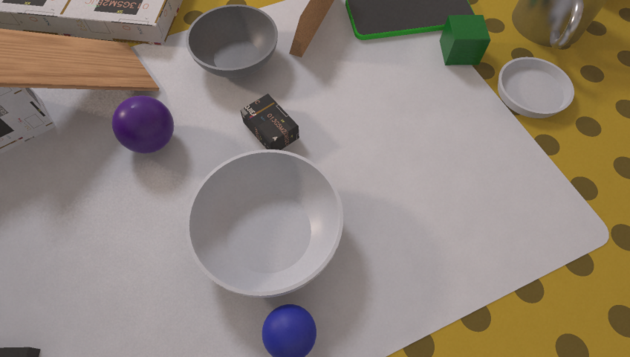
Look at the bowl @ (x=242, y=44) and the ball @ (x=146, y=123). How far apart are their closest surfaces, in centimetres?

6.0 cm

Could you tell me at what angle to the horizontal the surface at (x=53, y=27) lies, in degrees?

90°

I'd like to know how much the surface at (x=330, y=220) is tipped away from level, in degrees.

53°

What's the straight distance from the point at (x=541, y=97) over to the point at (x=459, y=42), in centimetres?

11.0 cm

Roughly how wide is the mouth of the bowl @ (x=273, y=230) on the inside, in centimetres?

12.5 cm

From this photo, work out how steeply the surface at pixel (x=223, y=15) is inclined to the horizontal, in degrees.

72°

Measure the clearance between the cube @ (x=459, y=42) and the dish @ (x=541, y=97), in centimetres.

2.5 cm

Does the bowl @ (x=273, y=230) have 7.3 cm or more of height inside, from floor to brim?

no

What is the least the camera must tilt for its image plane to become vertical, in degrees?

62°

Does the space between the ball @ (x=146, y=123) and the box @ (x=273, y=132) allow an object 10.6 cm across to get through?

no

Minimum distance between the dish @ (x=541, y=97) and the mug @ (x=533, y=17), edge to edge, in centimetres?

1.6 cm

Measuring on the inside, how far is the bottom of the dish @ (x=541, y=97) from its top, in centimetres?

1.0 cm

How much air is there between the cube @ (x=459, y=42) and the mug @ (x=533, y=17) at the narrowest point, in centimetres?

6.3 cm

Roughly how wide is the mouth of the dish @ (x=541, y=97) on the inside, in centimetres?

7.5 cm

